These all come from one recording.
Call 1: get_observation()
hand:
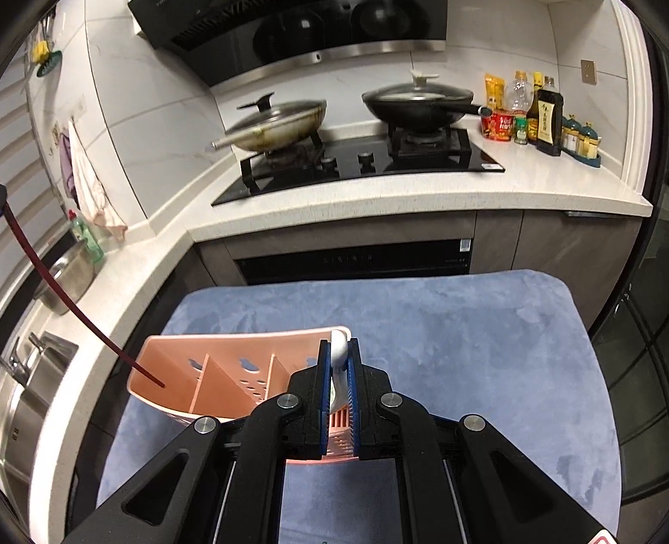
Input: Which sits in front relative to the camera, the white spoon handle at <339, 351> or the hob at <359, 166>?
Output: white spoon handle
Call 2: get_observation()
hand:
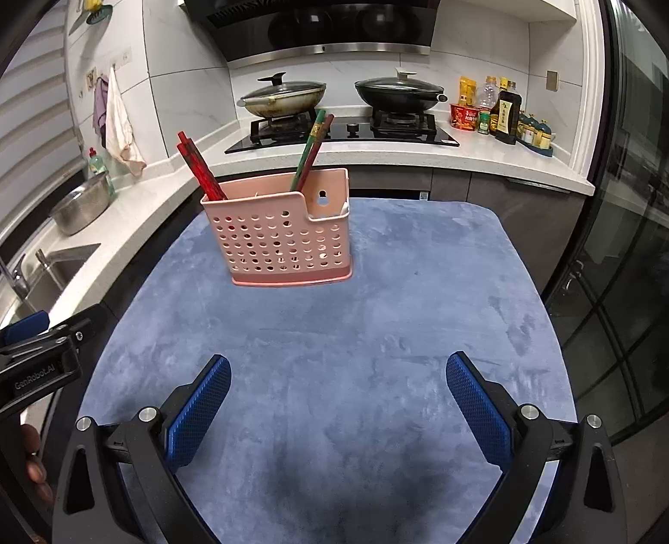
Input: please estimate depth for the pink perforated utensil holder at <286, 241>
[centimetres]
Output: 33.4
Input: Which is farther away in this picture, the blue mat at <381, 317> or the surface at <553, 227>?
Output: surface at <553, 227>
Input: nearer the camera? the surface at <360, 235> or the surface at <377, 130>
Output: surface at <360, 235>
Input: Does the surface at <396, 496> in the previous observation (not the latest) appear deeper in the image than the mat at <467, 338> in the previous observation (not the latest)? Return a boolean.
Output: False
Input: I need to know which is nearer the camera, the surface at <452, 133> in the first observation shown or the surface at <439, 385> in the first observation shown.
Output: surface at <439, 385> in the first observation shown
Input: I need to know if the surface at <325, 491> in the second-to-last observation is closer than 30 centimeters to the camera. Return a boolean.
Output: True
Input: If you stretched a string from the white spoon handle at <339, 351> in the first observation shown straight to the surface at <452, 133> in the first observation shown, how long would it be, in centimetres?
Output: 77.8
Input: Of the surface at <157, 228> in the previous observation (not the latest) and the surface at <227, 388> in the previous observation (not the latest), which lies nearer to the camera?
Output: surface at <227, 388> in the previous observation (not the latest)
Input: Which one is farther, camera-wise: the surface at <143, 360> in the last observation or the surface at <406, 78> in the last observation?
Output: surface at <406, 78> in the last observation
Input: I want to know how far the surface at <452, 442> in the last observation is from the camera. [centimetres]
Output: 20.7
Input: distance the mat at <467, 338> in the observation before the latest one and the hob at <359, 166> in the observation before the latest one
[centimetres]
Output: 49.9
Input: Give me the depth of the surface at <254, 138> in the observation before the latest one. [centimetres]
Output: 62.5
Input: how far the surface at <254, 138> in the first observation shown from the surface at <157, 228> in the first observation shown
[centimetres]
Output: 36.7
